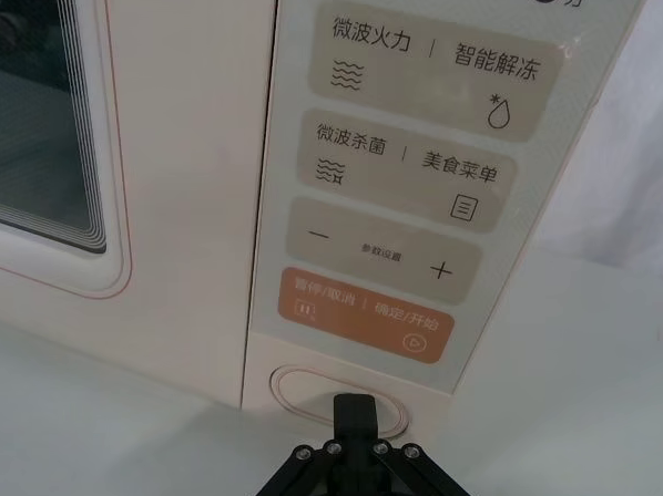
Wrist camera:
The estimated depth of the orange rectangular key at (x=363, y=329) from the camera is 149 millimetres.
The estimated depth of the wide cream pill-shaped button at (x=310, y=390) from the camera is 171 millimetres.
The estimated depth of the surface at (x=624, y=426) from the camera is 241 millimetres.
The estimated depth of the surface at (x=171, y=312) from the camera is 173 millimetres.
